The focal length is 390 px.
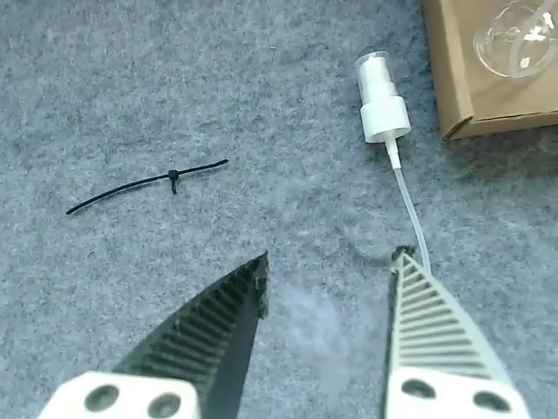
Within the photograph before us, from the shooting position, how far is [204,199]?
8.95 inches

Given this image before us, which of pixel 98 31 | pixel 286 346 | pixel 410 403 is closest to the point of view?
pixel 410 403

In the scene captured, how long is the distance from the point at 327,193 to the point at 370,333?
7.7 centimetres

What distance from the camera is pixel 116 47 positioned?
24.0cm

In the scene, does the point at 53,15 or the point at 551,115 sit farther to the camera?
the point at 53,15

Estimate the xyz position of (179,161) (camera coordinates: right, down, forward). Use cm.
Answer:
(-5.8, -2.8, 23.1)

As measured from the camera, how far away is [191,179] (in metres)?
0.229

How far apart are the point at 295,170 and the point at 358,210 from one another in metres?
0.041

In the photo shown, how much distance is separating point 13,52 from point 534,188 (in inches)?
12.48

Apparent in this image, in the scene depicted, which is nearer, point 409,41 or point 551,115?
point 551,115

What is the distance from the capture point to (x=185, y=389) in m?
0.075

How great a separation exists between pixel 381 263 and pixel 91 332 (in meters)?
0.179

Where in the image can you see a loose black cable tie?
(173, 175)

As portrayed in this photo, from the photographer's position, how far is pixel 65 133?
0.248m

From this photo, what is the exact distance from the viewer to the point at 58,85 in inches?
9.80

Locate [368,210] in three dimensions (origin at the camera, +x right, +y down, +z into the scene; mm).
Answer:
(47, 1, 207)

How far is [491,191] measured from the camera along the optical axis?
7.67 inches

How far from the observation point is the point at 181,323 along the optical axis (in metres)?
0.100
